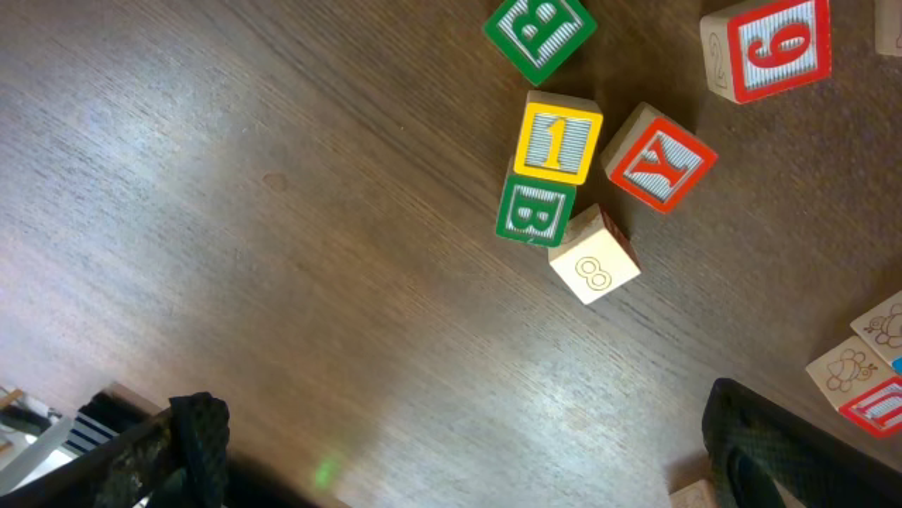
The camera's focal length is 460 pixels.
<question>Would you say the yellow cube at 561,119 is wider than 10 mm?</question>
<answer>yes</answer>
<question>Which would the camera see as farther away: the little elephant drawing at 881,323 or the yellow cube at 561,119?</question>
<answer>the little elephant drawing</answer>
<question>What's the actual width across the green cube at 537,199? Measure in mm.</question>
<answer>30 mm</answer>
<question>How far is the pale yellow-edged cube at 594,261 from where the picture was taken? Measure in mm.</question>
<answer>207 mm</answer>
